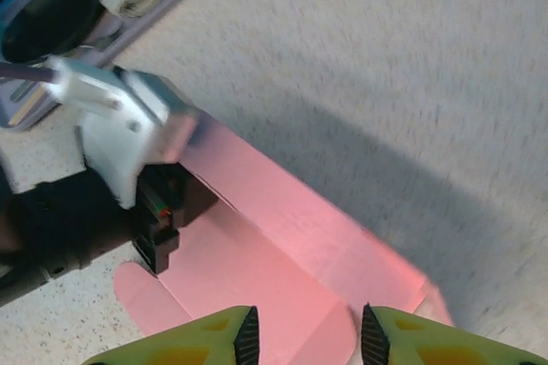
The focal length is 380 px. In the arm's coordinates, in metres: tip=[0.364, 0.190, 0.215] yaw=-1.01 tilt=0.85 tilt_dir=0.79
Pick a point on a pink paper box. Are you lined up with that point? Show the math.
Pink paper box: at (305, 291)
Where the gripper would land, going straight down: (378, 324)
Error right in the image ≈ -0.058 m
Error up in the image ≈ 0.026 m
Image right, in the arm's axes = (cos(yaw), sin(yaw)) = (cos(-1.01), sin(-1.01)) = (0.532, -0.847)
Image up, in the arm's axes = (-sin(yaw), cos(yaw)) = (0.847, 0.532)
Move = error right × image right + error up × image up = -0.058 × (0.532, -0.847) + 0.026 × (0.847, 0.532) = (-0.009, 0.063) m
New position = tip + move = (0.364, 0.190) + (-0.009, 0.063) = (0.355, 0.253) m
Distance to move = √((-0.009)² + 0.063²) = 0.064 m
Lined up (within 0.02 m)? 0.064 ≥ 0.02, so no
